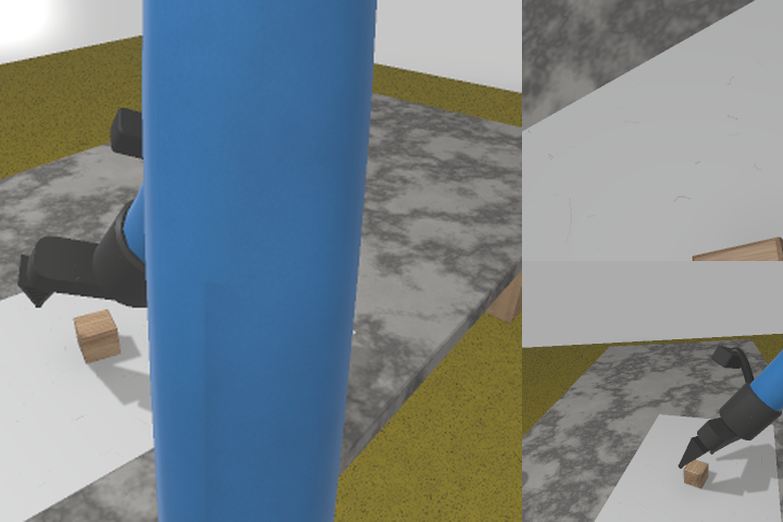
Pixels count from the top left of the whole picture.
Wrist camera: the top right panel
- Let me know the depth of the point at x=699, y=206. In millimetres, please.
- Its depth is about 234 millimetres.
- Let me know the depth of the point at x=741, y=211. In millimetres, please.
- Its depth is about 223 millimetres.
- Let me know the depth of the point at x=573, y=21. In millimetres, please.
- Its depth is about 325 millimetres.
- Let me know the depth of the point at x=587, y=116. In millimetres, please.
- Its depth is about 288 millimetres.
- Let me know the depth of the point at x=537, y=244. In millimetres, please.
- Its depth is about 269 millimetres.
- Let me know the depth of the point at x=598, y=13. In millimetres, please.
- Its depth is about 318 millimetres.
